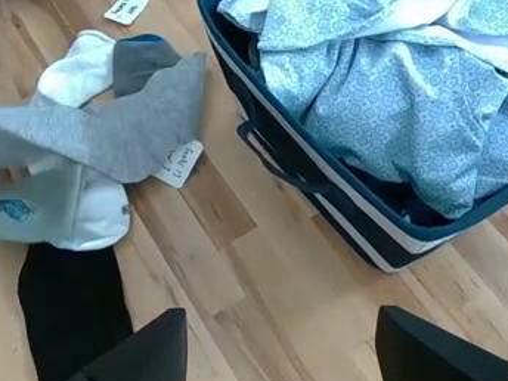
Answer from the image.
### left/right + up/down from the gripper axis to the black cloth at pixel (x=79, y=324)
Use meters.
0.153 to the left / 0.155 down

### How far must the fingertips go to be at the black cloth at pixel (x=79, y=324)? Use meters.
0.344

